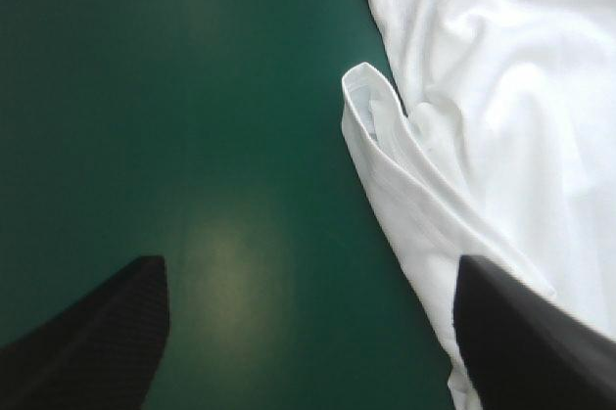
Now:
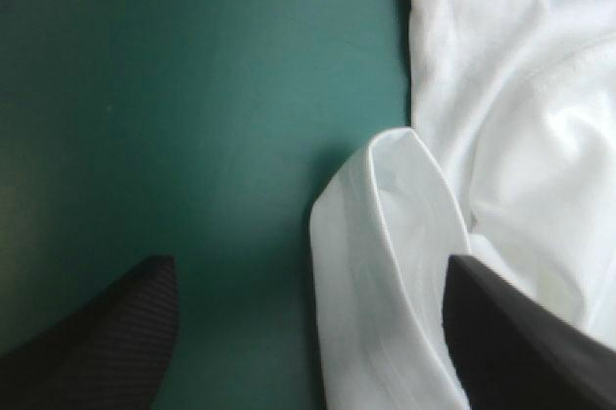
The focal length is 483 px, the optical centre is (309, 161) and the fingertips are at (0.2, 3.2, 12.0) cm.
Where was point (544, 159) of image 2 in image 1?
[451, 48]
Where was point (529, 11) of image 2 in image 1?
out of view
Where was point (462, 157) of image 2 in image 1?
[414, 64]
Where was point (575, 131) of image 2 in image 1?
[472, 24]
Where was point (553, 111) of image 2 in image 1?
[451, 18]
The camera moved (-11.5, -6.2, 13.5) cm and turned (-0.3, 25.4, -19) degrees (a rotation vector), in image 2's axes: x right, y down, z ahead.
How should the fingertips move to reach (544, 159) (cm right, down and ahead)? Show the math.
Match in image 1: (451, 48)
Lens distortion: small
Without the rotation = (451, 48) rotated by (0.3, -25.4, 19) degrees = (265, 66)
Parallax in x = 265 - 544 = -279 px
Pixels from centre = 265 - 309 = -44 px
Depth = (focal length * move right - pixels from centre * move ahead) / parallax = (483 * (-11.5) - (-44) * 13.5) / (-279) = (-5554.5 - (-594)) / (-279) = -4960.5 / (-279) = 17.8 cm
Right of the camera ≈ 8.5 cm
Down from the camera ≈ -0.1 cm
From the fingertips = (right, down, depth) - fingertips = (8.5, -0.1, 17.8) - (0.2, 3.2, 12.0) = (8.3, -3.3, 5.8) cm
Between the fingers? no
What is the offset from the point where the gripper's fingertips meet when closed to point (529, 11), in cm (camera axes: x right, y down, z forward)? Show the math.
Match in image 1: out of view, so can't triangulate
Depth by eye ≈ 19.9 cm
Right of the camera ≈ 8.9 cm
Down from the camera ≈ -6.1 cm
From the fingertips = (right, down, depth) - fingertips = (8.9, -6.1, 19.9) - (0.2, 3.2, 12.0) = (8.7, -9.3, 7.9) cm
Between the fingers? no
